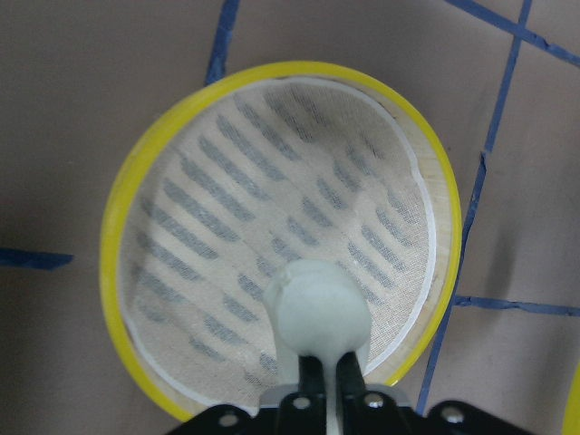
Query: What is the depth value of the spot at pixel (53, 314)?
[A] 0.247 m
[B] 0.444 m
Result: [A] 0.247 m
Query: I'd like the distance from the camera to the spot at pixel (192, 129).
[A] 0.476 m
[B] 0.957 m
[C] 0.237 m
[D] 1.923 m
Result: [C] 0.237 m
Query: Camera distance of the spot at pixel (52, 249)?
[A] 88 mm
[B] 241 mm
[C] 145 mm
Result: [B] 241 mm
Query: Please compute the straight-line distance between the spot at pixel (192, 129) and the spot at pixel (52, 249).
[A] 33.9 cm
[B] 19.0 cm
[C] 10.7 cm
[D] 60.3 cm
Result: [C] 10.7 cm
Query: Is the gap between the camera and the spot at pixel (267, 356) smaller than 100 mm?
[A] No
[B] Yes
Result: [A] No
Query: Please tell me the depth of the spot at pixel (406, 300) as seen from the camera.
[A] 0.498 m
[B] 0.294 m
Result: [B] 0.294 m
